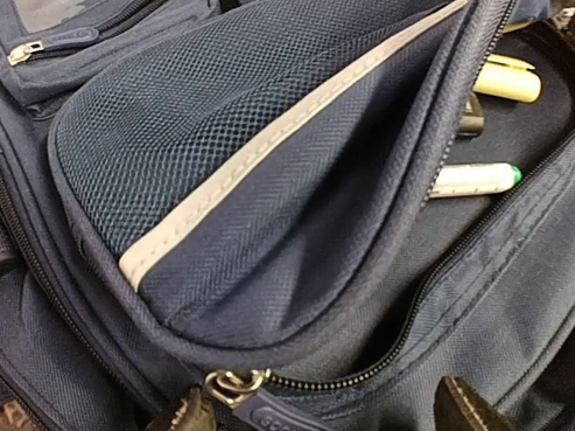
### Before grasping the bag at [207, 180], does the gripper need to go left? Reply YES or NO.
YES

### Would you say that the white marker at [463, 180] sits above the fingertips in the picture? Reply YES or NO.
YES

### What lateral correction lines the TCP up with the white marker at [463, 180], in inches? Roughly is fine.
right by 2 inches

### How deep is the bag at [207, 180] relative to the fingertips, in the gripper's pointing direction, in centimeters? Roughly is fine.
~3 centimeters

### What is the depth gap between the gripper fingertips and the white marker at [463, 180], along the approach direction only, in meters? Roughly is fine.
~0.07 meters

